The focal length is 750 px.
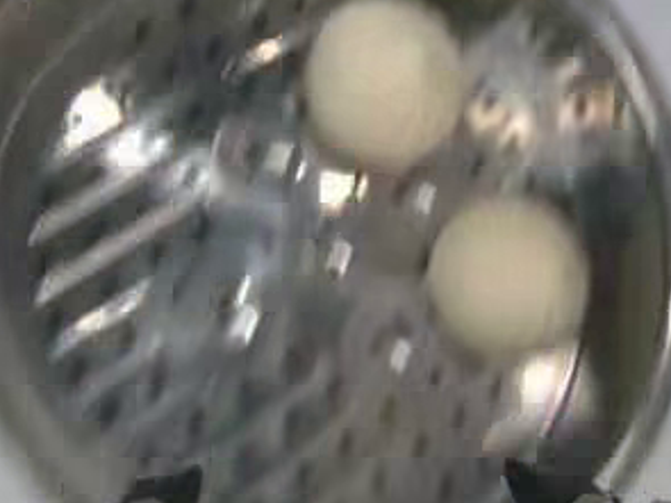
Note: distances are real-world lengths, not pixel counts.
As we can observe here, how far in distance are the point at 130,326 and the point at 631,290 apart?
21.7 centimetres

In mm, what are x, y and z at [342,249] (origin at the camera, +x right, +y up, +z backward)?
(3, 0, -348)

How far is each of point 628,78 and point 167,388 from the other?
0.241 m

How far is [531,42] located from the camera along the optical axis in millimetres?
365

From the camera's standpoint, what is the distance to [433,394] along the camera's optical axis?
34.5 cm

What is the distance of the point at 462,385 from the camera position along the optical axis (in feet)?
1.146

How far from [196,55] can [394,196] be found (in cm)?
11.3

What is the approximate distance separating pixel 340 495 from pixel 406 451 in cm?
3.6

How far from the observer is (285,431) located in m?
0.324

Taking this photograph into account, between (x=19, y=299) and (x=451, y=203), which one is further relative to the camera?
(x=451, y=203)

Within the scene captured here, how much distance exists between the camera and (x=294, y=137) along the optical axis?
35.6 cm

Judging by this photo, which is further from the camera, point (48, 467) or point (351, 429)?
point (351, 429)

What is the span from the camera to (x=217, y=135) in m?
0.346

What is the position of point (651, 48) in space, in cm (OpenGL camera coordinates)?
(25.0, 15.9, -60.7)

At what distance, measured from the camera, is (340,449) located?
329 millimetres

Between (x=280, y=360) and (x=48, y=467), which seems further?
(x=280, y=360)

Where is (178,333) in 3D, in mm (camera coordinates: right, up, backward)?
(-68, -36, -321)

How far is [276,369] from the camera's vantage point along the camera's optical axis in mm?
329

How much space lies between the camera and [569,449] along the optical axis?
0.317 meters

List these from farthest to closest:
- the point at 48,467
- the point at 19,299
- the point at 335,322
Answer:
the point at 335,322
the point at 19,299
the point at 48,467

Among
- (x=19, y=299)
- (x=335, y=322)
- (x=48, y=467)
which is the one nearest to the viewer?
(x=48, y=467)

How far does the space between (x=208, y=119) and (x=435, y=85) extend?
0.103 metres

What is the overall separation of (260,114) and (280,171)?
0.029 metres
